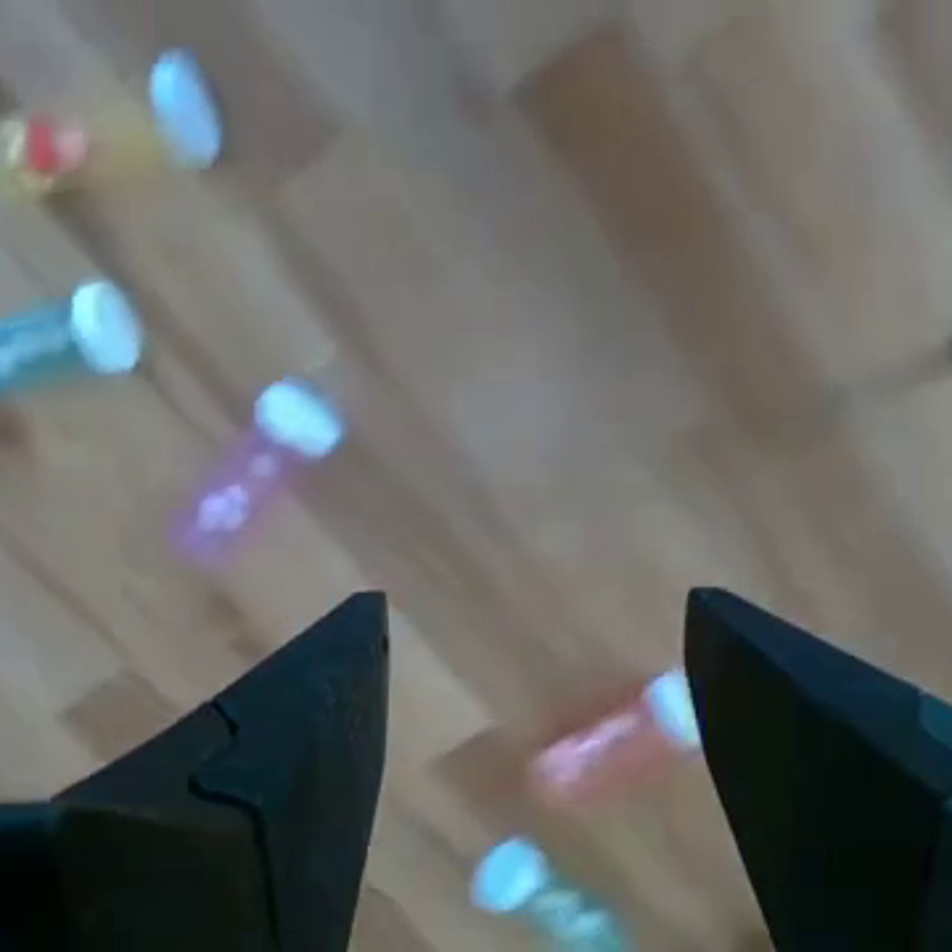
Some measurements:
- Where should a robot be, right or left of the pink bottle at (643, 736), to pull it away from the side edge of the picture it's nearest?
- Left.
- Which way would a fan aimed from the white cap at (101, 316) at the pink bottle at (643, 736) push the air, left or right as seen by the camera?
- Right.
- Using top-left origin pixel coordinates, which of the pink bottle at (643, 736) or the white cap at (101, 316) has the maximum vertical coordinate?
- The pink bottle.
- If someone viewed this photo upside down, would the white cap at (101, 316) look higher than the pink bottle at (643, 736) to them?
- No.
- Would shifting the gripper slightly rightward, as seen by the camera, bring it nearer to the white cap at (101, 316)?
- No.
